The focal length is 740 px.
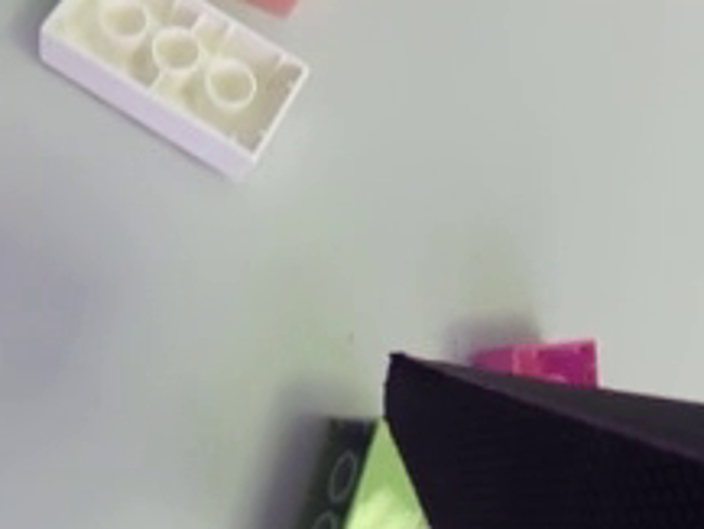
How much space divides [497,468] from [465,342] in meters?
0.129

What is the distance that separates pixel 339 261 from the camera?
20.5 centimetres

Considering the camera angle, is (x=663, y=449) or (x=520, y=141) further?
(x=520, y=141)

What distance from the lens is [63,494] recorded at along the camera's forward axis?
0.167 metres

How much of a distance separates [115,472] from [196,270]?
0.184ft

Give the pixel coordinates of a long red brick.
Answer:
(540, 365)

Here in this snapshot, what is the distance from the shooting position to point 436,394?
10.3 centimetres

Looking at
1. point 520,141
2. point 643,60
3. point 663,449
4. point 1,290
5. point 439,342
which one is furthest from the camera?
point 643,60

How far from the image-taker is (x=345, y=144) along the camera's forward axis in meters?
0.213

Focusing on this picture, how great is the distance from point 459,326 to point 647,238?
3.47 inches

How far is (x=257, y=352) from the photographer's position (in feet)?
0.631

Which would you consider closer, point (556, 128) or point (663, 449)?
point (663, 449)

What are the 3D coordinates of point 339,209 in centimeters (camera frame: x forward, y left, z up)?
(20.8, 0.4, 1.5)

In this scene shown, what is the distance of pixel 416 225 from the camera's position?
8.55 inches

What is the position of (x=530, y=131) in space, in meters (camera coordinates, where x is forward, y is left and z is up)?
(0.241, -0.061, 0.042)

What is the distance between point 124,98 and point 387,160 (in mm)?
79

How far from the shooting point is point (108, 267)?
181 millimetres

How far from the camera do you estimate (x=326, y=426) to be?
196mm
